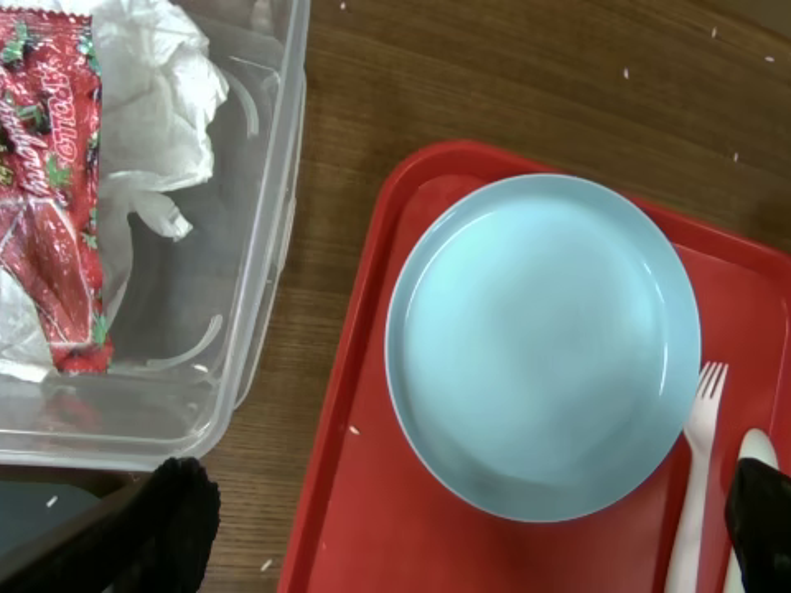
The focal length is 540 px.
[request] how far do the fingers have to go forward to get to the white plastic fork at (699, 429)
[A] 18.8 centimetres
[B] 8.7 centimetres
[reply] [A] 18.8 centimetres
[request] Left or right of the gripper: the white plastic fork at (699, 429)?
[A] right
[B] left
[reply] [A] right
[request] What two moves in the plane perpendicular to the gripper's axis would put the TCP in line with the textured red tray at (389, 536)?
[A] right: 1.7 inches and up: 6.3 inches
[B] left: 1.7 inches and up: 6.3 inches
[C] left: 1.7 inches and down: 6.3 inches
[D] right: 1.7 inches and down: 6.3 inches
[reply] [C] left: 1.7 inches and down: 6.3 inches
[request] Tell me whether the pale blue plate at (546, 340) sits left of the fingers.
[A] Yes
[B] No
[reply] [B] No
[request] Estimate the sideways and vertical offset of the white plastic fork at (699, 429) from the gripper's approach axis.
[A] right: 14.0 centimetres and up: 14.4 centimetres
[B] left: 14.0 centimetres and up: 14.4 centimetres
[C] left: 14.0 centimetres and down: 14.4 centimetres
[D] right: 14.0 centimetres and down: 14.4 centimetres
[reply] [D] right: 14.0 centimetres and down: 14.4 centimetres
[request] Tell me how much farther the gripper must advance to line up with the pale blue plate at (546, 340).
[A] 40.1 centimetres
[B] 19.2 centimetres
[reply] [B] 19.2 centimetres
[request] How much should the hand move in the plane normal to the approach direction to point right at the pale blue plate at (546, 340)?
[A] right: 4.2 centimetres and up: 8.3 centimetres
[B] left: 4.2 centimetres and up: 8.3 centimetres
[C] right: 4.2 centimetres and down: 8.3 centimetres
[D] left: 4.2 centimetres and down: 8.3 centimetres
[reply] [C] right: 4.2 centimetres and down: 8.3 centimetres
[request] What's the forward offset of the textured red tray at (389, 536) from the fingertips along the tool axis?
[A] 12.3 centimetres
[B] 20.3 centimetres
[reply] [A] 12.3 centimetres
